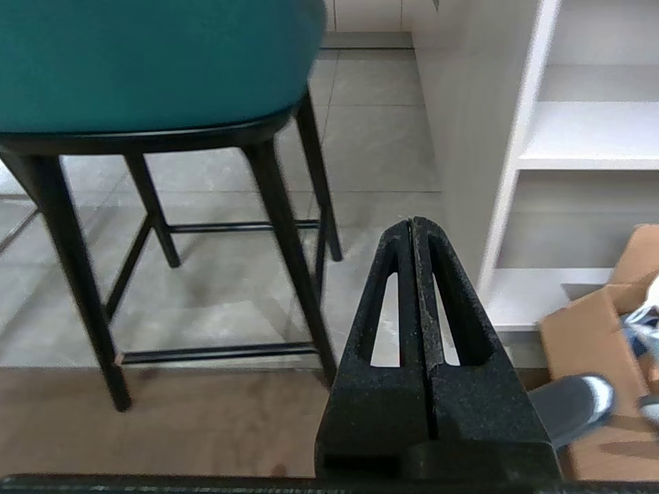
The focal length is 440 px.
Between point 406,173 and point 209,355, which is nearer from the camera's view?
point 209,355

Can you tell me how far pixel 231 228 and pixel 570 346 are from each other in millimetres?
746

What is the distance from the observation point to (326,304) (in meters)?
1.00

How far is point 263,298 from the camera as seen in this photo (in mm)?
1036

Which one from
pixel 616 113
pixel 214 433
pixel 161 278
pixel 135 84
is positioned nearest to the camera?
pixel 135 84

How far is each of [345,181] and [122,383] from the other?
2.701 ft

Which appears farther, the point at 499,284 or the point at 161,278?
the point at 161,278

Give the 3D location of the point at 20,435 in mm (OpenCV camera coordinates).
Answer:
(-544, 335, 839)

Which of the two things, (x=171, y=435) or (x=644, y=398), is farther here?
(x=171, y=435)

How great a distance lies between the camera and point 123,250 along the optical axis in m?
1.20

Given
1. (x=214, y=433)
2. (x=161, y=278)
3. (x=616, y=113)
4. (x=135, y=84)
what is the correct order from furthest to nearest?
(x=161, y=278)
(x=214, y=433)
(x=616, y=113)
(x=135, y=84)

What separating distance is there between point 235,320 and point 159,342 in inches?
6.27

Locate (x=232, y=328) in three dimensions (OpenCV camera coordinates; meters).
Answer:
(-0.204, 0.176, 0.979)

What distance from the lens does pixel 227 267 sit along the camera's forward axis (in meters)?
1.12

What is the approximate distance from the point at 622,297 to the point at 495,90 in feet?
1.36

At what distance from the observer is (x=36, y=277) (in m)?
1.15

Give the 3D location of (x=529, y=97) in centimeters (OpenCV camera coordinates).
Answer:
(23.1, -17.3, 48.4)

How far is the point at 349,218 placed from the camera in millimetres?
1228

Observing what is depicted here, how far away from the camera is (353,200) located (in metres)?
1.29

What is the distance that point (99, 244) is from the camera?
1230 millimetres

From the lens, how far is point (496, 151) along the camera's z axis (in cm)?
58.9

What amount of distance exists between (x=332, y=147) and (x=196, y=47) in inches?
45.04

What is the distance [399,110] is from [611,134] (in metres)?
1.21
